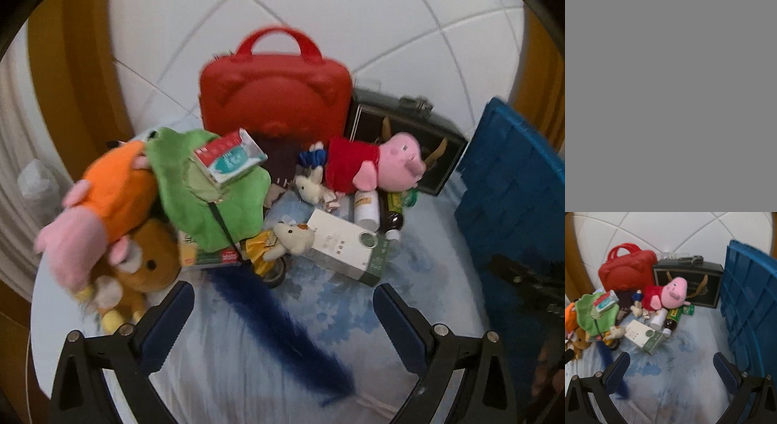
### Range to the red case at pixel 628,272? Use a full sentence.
The camera is separated from the red case at pixel 628,272 by 14.4 in.

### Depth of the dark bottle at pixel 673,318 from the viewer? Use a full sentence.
The camera is separated from the dark bottle at pixel 673,318 by 13.0 in.

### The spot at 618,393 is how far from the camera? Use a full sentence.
Measured from the camera, the spot at 618,393 is 7.9 in away.

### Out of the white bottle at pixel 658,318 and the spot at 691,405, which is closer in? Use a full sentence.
Looking at the white bottle at pixel 658,318 and the spot at 691,405, the camera sits closer to the spot at 691,405.

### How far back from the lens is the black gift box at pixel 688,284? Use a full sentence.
Measured from the camera, the black gift box at pixel 688,284 is 14.2 in away.

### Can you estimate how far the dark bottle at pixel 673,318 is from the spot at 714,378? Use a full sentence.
distance from the spot at 714,378 to the dark bottle at pixel 673,318 is roughly 8.8 in

